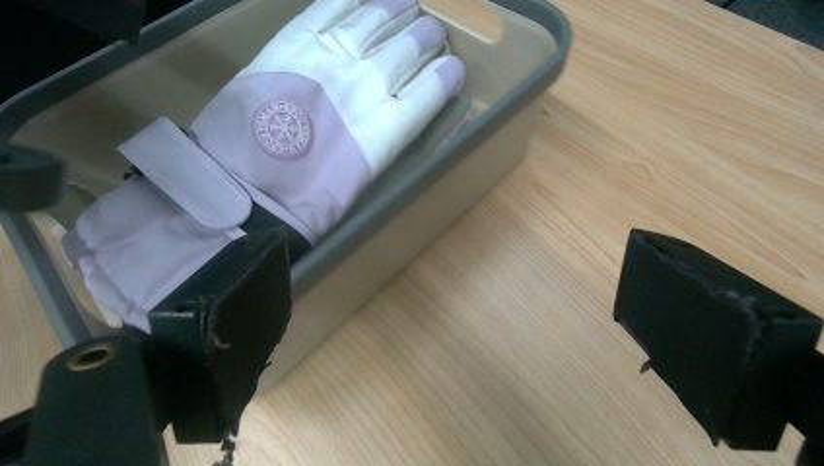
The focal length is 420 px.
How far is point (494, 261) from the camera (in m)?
0.248
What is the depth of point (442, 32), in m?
0.270
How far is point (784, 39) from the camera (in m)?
0.326
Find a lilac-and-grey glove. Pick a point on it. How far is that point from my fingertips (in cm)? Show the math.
Where the fingertips would meet: pixel (444, 257), depth ~ 11.2 cm
Lilac-and-grey glove: pixel (344, 86), depth ~ 22.6 cm
Ahead = object depth - fingertip depth = 22.6 - 11.2 = 11.4 cm
Right of the fingertips ~ -4.4 cm
Down from the fingertips ~ -8.5 cm
Distance = sqrt(ahead**2 + right**2 + down**2) = sqrt(11.4**2 + (-4.4)**2 + (-8.5)**2) = 14.9 cm
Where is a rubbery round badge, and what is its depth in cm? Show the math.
Position in the image: (282, 125)
Edges: (253, 130), (311, 130)
Span in the image = 311 - 253 = 58 px
Physical span ~ 2.8 cm
Distance from the camera = focal length * physical span / span in the image = 420 * 2.8 / 58 = 20.3 cm
